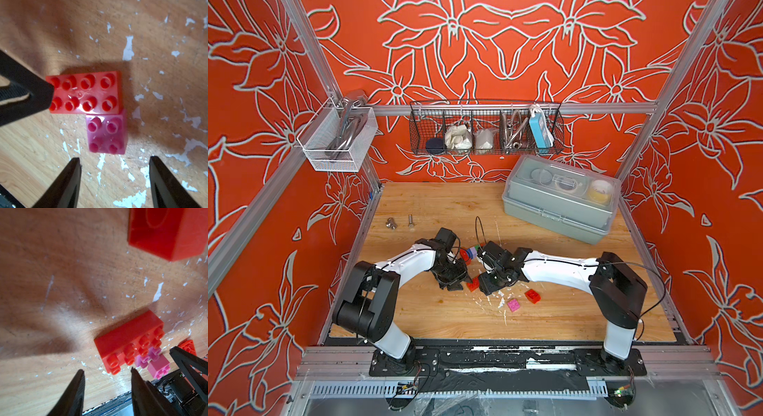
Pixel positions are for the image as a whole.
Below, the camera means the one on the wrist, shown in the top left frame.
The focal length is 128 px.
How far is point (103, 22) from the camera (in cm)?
11.3
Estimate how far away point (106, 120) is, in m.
0.102
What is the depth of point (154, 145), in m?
0.118
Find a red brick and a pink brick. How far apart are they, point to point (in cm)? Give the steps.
Red brick: at (86, 93), depth: about 10.4 cm
Pink brick: at (107, 136), depth: about 10.3 cm
Offset across the image: about 3.6 cm
Depth offset = 10.4 - 10.3 = 0.1 cm
Total distance = sqrt(offset across the image^2 + depth offset^2) = sqrt(3.6^2 + 0.1^2) = 3.6 cm
